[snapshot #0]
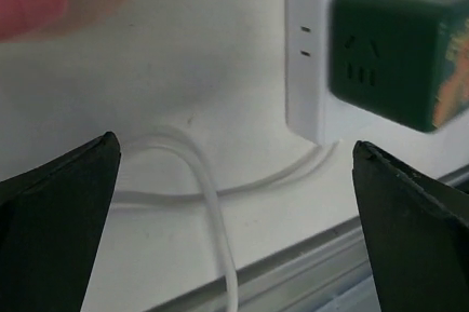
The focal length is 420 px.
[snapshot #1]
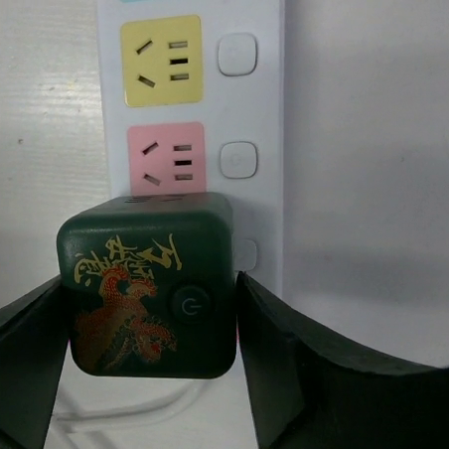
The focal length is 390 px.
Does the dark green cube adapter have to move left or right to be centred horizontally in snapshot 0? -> Left
